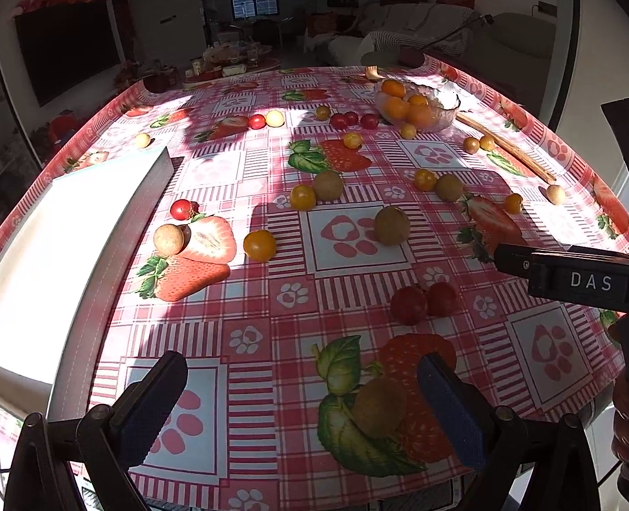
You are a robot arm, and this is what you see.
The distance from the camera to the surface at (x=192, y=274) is one hundred eighty-two millimetres.
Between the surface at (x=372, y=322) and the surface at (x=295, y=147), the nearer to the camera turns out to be the surface at (x=372, y=322).
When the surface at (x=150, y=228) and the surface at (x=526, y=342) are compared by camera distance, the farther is the surface at (x=150, y=228).
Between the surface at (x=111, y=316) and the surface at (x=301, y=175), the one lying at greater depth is the surface at (x=301, y=175).
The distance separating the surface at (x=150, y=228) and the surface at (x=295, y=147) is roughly one hundred seventy-six millimetres.
